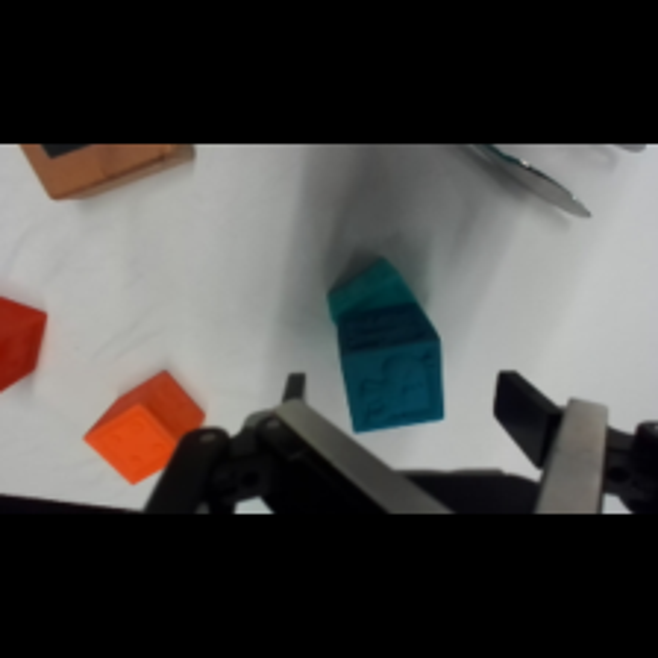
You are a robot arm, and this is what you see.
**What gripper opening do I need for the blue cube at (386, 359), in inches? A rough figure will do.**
2 inches

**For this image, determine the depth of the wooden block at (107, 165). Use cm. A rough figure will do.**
22 centimeters

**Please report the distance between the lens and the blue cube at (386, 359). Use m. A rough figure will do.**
0.19 meters

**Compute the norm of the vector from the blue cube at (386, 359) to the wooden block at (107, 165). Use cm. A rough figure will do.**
20 centimeters

